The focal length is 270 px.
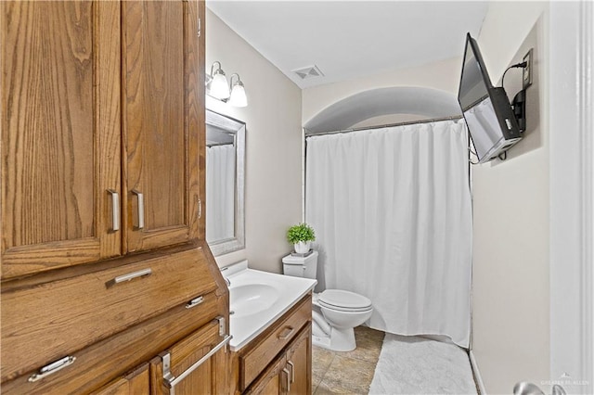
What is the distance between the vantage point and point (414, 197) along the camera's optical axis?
242 centimetres

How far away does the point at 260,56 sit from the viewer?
2.15 metres

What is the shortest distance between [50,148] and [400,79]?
8.42 feet

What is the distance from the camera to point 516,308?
1.16 metres

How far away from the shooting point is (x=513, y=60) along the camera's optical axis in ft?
3.98

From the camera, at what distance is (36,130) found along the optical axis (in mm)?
520

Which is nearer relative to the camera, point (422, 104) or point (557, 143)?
point (557, 143)

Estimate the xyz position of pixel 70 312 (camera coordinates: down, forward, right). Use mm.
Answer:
(239, 560, -469)

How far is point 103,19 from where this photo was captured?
624 millimetres

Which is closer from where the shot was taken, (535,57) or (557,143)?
(557,143)

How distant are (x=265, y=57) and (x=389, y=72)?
1.13 metres

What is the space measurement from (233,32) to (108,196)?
168 cm

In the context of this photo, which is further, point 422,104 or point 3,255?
point 422,104

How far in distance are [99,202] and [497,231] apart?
1773mm

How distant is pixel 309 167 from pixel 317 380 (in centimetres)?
187

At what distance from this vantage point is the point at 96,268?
0.62 meters

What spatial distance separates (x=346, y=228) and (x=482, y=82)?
70.2 inches

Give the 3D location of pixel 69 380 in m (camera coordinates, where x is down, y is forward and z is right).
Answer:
(0.37, 0.55, -0.46)

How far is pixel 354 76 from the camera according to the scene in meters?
2.57

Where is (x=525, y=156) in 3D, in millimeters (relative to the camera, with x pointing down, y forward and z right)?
(-162, 1062, 895)

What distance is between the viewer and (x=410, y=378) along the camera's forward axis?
76.0 inches

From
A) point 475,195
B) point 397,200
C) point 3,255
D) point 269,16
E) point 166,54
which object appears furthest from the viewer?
point 397,200

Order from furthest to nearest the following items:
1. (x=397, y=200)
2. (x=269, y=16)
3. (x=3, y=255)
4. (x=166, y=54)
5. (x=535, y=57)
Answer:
(x=397, y=200) → (x=269, y=16) → (x=535, y=57) → (x=166, y=54) → (x=3, y=255)
